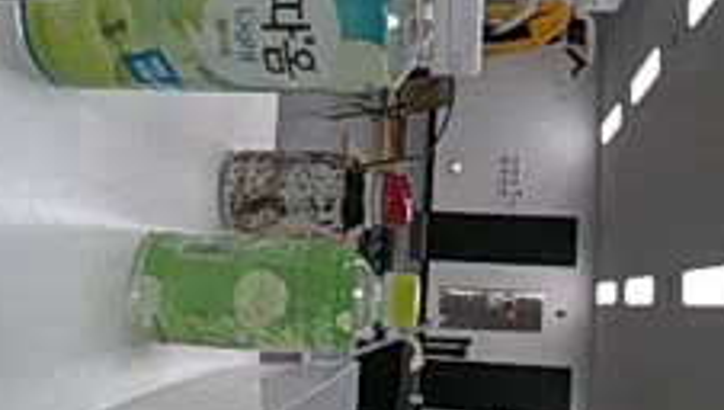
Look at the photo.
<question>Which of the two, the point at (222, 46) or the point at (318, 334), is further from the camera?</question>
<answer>The point at (318, 334).</answer>
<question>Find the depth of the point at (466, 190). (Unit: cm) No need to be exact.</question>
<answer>833 centimeters.</answer>
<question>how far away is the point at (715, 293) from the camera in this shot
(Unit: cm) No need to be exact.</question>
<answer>473 centimeters.</answer>
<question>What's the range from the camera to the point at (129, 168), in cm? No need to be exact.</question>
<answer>37 centimeters.</answer>
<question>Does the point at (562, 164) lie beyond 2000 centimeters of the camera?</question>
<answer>No.</answer>
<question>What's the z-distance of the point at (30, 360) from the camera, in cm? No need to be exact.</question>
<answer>29 centimeters.</answer>
